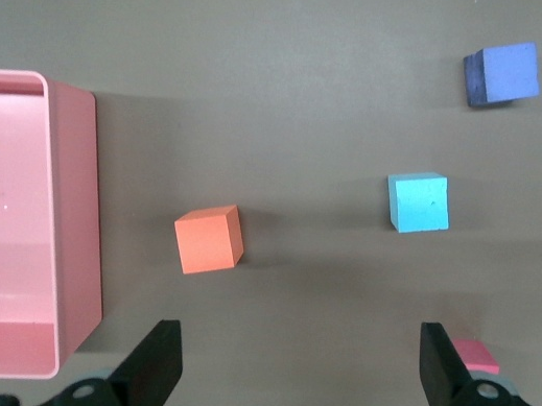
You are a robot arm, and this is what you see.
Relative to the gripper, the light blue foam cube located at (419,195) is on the right.
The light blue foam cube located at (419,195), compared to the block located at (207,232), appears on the right side in the image.
